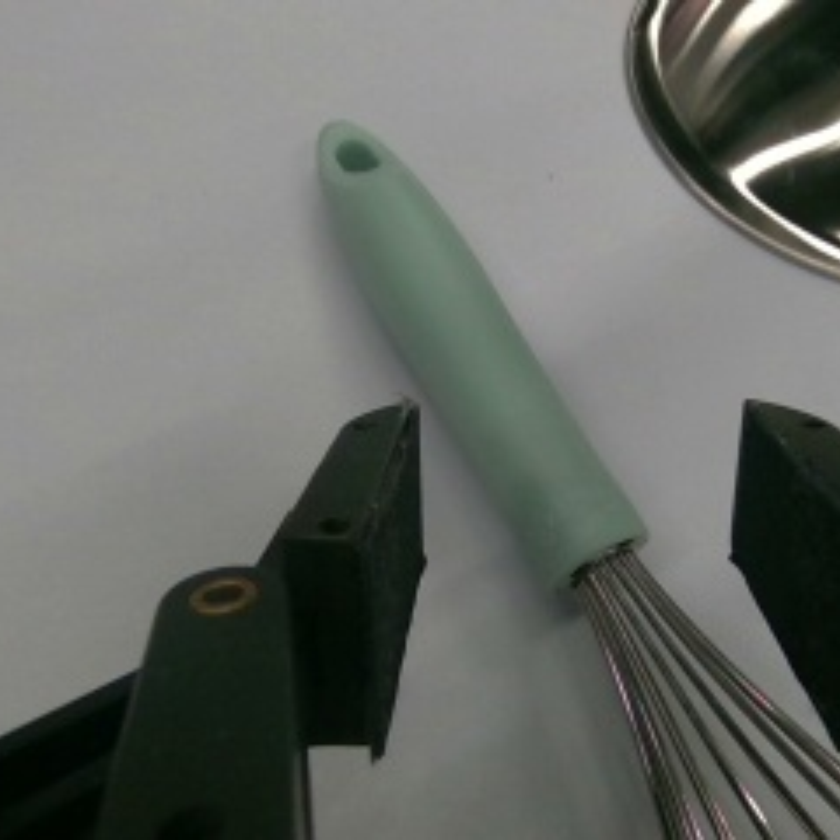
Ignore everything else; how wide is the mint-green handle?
About 2.3 centimetres.

